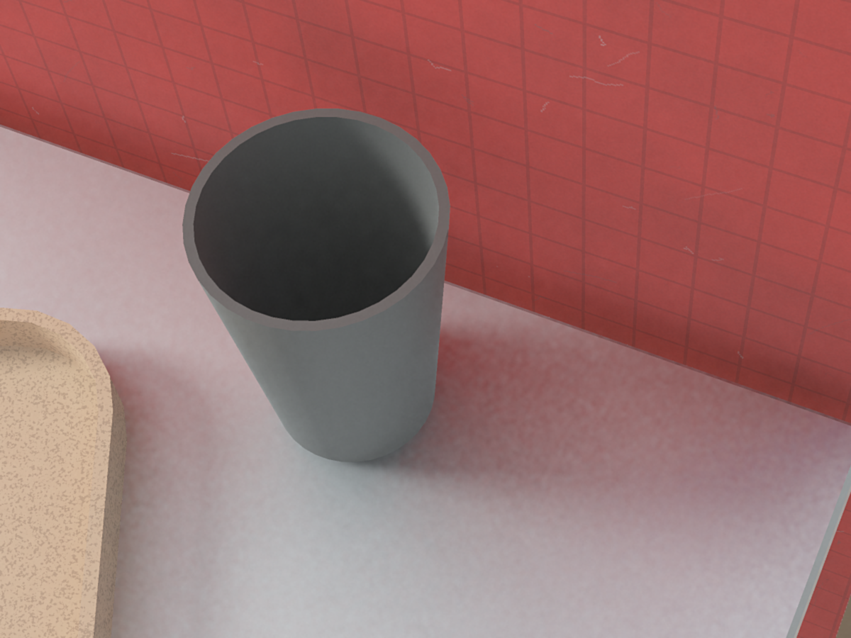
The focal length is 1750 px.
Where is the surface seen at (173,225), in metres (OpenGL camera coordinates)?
(-0.086, 0.032, -0.594)

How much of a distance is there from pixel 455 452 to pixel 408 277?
0.187 feet

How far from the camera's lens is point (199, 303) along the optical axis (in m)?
0.577

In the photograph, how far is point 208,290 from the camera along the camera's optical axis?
462 millimetres

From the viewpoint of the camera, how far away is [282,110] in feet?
1.848

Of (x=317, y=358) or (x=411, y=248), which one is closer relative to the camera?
(x=317, y=358)

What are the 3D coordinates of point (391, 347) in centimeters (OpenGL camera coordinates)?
(-0.9, -0.8, -47.7)

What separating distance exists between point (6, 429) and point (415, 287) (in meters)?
0.168

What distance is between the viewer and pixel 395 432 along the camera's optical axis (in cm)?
53.1

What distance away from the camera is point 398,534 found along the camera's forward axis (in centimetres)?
52.9

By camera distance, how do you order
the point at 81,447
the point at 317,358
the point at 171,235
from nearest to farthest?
1. the point at 317,358
2. the point at 81,447
3. the point at 171,235

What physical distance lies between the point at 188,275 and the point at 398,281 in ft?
0.276

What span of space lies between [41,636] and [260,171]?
153 millimetres

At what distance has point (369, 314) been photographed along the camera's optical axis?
0.455 meters

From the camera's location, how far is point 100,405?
53.7cm

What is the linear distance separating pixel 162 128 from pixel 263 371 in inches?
5.82

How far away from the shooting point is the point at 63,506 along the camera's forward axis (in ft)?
1.768

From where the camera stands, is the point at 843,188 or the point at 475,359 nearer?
the point at 843,188

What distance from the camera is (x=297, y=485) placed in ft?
1.772

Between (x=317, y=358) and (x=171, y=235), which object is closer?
(x=317, y=358)

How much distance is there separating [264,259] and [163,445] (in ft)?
0.239

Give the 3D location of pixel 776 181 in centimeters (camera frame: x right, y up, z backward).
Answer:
(9.7, 3.8, -48.1)

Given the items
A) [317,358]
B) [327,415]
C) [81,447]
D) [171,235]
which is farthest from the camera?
[171,235]
